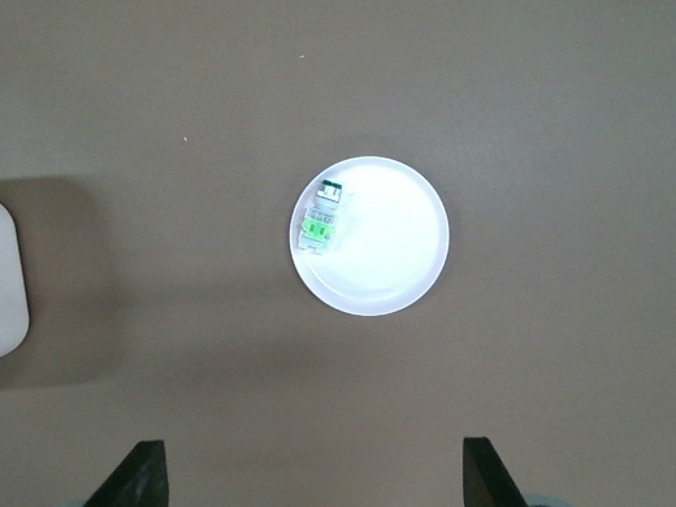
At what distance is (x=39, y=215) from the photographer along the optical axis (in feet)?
2.02

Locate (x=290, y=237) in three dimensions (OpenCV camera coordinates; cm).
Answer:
(-5.5, -1.9, 58.6)

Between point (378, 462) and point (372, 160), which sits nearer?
point (372, 160)

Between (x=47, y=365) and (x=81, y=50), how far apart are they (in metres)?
0.39

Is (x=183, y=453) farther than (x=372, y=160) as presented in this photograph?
Yes

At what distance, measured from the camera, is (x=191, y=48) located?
593mm

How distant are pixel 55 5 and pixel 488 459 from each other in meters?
0.69

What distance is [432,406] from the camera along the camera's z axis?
61.4cm

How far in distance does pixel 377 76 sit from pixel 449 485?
50.8 cm

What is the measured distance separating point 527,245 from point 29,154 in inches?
23.90

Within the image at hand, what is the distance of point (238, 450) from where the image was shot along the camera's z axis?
630 mm

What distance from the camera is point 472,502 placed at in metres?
0.14

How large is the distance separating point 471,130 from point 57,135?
49.1 cm

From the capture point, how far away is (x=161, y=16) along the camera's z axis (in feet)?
1.94

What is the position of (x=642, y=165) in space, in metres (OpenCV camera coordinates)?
(0.357, -0.103, 0.580)

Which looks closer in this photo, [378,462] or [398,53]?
[398,53]

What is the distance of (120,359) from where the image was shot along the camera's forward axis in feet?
2.06

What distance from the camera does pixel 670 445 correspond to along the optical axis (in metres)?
0.60

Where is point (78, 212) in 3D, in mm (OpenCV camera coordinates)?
(-314, -49, 615)

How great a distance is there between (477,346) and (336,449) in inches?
8.58

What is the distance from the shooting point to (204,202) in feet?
1.99
